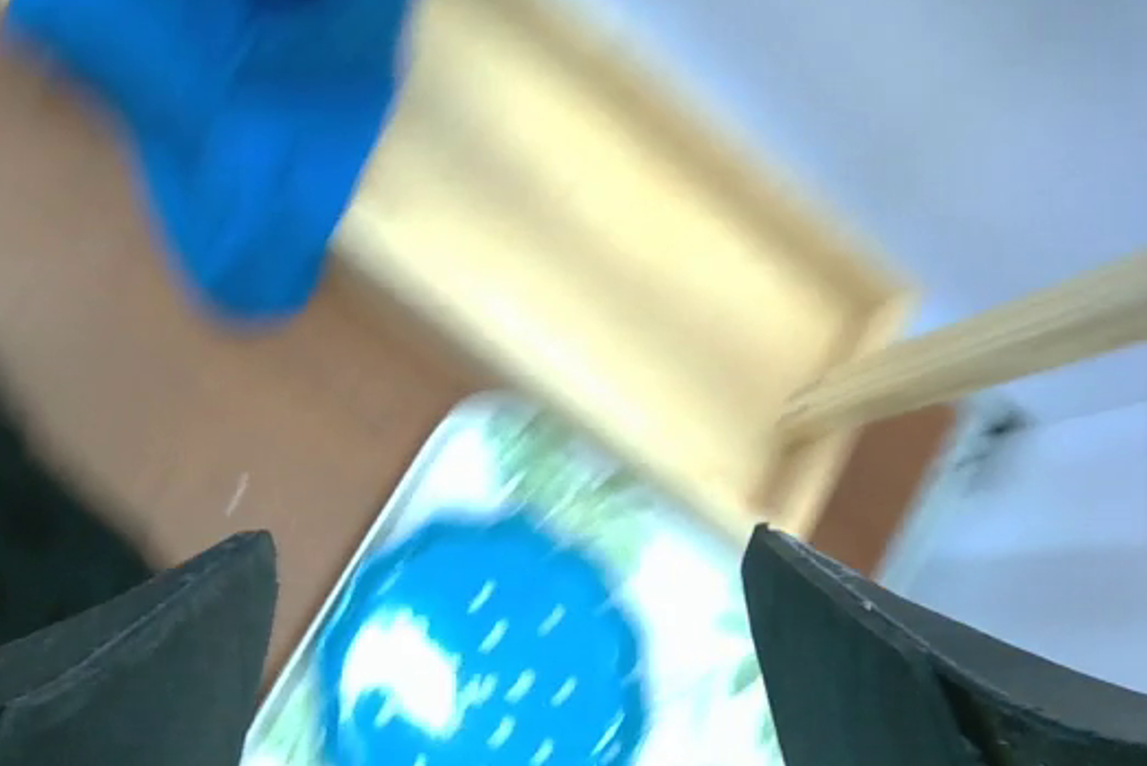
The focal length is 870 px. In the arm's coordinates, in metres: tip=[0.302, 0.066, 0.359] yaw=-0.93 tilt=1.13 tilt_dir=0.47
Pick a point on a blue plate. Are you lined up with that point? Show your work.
Blue plate: pixel (490, 694)
Spot straight below the gripper: (300, 606)
Offset right in the image ≈ 0.106 m
Offset up in the image ≈ -0.048 m
Image right, in the arm's axes = (cos(yaw), sin(yaw)) = (cos(-0.93), sin(-0.93)) = (0.598, -0.802)
Image up, in the arm's axes = (-sin(yaw), cos(yaw)) = (0.802, 0.598)
Move = offset right × image right + offset up × image up = 0.106 × (0.598, -0.802) + (-0.048) × (0.802, 0.598) = (0.025, -0.114) m
Target = tip + move = (0.302, 0.066) + (0.025, -0.114) = (0.327, -0.048) m
Length of the move = √(0.025² + (-0.114)²) = 0.117 m
Lined up (within 0.02 m)? 0.117 ≥ 0.02, so no
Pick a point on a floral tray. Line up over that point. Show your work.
Floral tray: pixel (685, 558)
Spot straight below the gripper: (300, 606)
Offset right in the image ≈ 0.242 m
Offset up in the image ≈ 0.034 m
Image right, in the arm's axes = (cos(yaw), sin(yaw)) = (cos(-0.93), sin(-0.93)) = (0.598, -0.802)
Image up, in the arm's axes = (-sin(yaw), cos(yaw)) = (0.802, 0.598)
Move = offset right × image right + offset up × image up = 0.242 × (0.598, -0.802) + 0.034 × (0.802, 0.598) = (0.172, -0.174) m
Target = tip + move = (0.302, 0.066) + (0.172, -0.174) = (0.474, -0.108) m
Length of the move = √(0.172² + (-0.174)²) = 0.245 m
Lined up before the move (within 0.02 m)? 0.245 ≥ 0.02, so no
